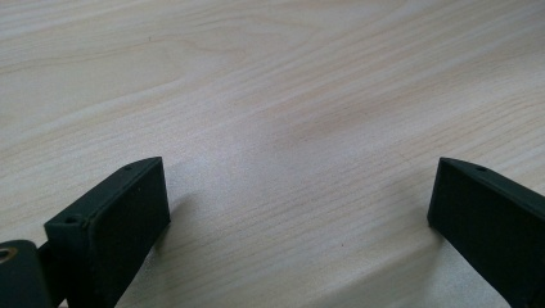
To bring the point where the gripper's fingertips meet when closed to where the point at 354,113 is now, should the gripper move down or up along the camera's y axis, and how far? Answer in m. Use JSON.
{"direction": "up", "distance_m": 0.025}

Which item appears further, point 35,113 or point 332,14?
point 332,14

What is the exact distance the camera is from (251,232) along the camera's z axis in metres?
0.097

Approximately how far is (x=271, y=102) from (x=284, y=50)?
0.031 m

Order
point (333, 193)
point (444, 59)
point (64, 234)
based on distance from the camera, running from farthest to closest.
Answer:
point (444, 59)
point (333, 193)
point (64, 234)

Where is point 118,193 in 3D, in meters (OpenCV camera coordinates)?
(-0.037, 0.009, 0.067)

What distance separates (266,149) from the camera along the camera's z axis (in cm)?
11.1

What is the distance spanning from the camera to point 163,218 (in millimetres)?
90

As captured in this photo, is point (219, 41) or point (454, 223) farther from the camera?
point (219, 41)

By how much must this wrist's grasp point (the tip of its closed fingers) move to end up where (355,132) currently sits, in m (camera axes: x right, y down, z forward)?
(0.024, -0.016, 0.000)

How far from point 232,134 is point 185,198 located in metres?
0.031

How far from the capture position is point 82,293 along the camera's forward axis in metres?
0.060

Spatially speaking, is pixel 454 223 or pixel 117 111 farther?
pixel 117 111

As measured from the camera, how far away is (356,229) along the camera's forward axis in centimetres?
9.7

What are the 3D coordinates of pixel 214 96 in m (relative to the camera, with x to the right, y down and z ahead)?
(-0.026, -0.025, 0.123)

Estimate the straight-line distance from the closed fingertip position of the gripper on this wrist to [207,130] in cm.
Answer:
4.0

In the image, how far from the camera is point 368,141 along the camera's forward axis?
112 mm

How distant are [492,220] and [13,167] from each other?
0.160 metres

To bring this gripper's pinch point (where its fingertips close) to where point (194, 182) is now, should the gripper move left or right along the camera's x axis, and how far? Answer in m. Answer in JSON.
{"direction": "left", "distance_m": 0.039}

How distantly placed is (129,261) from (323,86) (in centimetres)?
9.9

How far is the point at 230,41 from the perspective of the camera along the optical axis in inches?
5.40

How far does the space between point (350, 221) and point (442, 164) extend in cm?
3.5

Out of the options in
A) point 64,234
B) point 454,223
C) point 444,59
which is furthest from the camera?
point 444,59

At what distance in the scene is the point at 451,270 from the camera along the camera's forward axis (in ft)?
0.298

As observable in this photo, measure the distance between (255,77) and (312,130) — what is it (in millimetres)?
37

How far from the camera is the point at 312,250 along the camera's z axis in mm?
94

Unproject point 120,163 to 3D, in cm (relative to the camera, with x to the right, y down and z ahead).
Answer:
(-6.0, 0.4, 10.9)
